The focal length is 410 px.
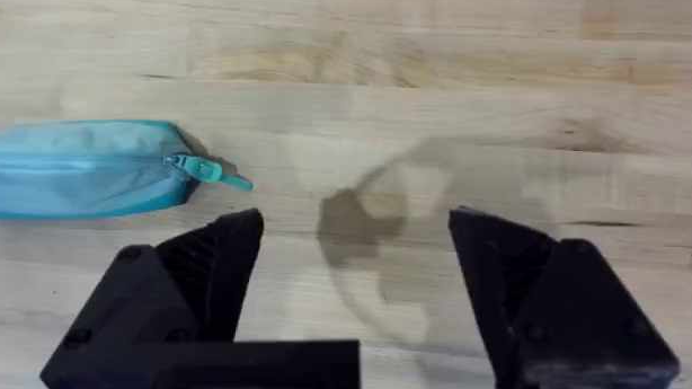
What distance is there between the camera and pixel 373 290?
356 millimetres

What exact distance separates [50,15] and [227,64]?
181 millimetres

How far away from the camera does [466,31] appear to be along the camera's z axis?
1.121 ft

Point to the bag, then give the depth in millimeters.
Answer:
(79, 168), 300 millimeters

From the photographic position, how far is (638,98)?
0.325m

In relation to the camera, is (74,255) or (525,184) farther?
(74,255)

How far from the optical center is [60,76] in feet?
1.281

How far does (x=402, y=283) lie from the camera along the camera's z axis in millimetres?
353

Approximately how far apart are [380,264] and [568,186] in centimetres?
16.8

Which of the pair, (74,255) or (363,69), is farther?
(74,255)

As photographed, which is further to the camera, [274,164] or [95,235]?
[95,235]

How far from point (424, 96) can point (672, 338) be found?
0.915ft

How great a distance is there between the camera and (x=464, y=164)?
0.344 m

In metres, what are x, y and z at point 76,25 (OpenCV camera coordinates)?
(-0.252, -0.158, 0.387)

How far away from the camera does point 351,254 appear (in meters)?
0.358

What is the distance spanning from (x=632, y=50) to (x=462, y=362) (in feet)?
0.954

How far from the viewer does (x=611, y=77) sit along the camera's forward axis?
32.8 centimetres

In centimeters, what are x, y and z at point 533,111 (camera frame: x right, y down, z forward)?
(15.4, -6.9, 33.6)
